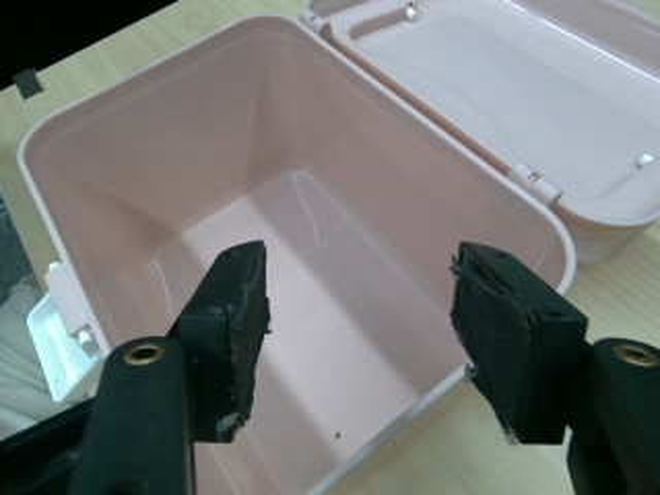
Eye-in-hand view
### The lid at (547, 93) is less than 10 centimeters from camera, true? Format: JSON
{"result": false}

### Pixel (440, 322) is less than 18 centimeters from camera, true? Format: JSON
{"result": false}

### Pixel (636, 161) is less than 34 centimeters from camera, true? Format: JSON
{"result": true}

### Pixel (553, 417) is less than 5 centimeters from camera, true? Format: JSON
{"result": false}

### Pixel (510, 295) is less than 4 centimeters from camera, true? Format: JSON
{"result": false}

### Pixel (654, 361) is less than 3.9 centimeters from camera, true? Format: JSON
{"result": false}

### Tell me how far into the scene pixel (184, 335) sits, measured from the camera. [cm] Format: JSON
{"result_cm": 7.1}

### What's the length of the vector from pixel (636, 161) to pixel (609, 133) (cm)? Format: JSON
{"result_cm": 2.2}

